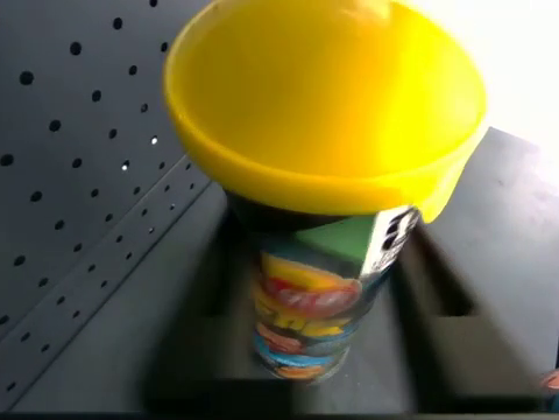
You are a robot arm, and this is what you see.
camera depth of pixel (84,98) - 8.0in
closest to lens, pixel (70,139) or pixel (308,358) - Pixel (308,358)
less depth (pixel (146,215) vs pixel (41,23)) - Pixel (41,23)
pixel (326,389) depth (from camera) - 9.4in
